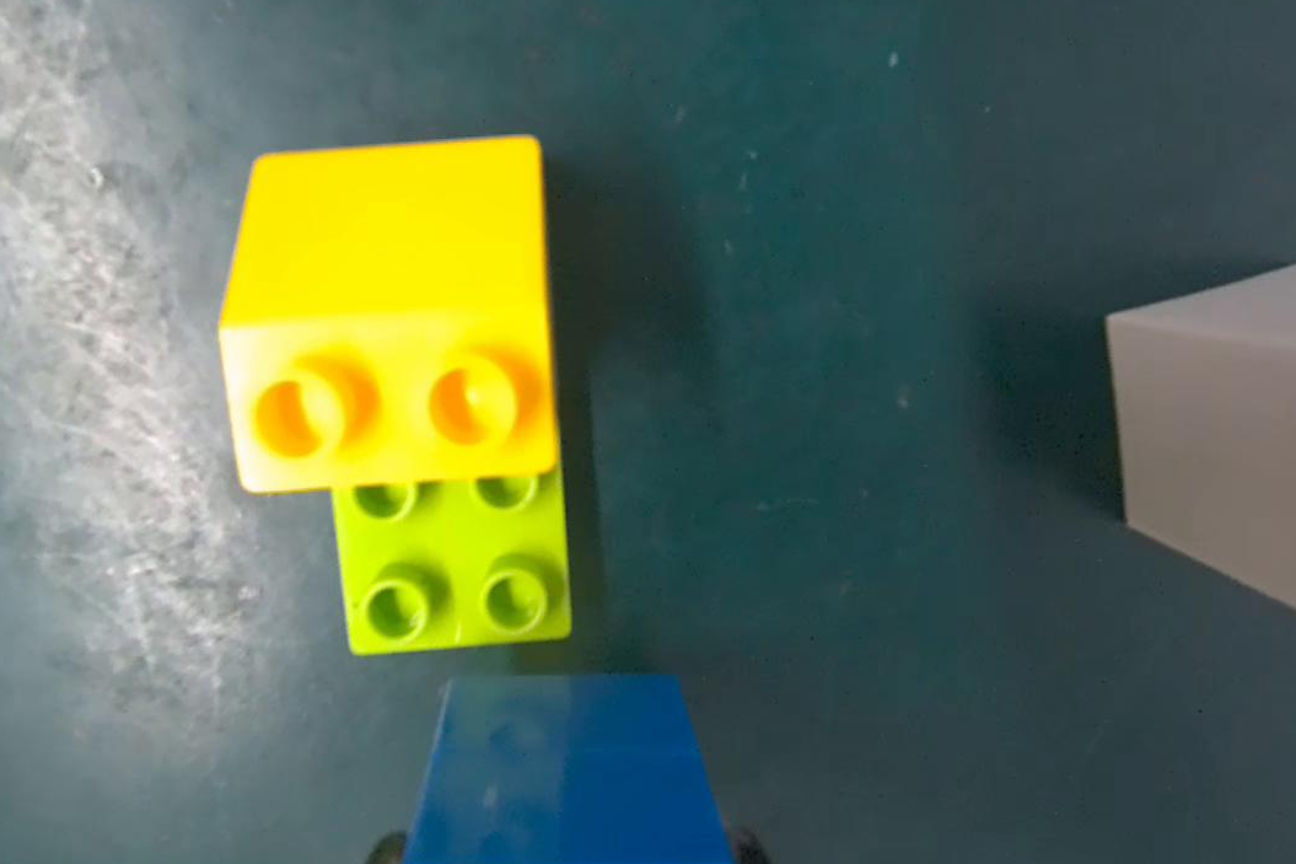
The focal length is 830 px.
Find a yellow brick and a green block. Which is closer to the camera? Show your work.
Yellow brick: pixel (390, 272), depth ≈ 8.4 cm
Green block: pixel (446, 548), depth ≈ 10.9 cm
Comparison: 8.4 < 10.9
Closer: yellow brick
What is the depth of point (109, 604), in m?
0.127
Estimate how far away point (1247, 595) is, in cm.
13.8
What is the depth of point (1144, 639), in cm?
13.8
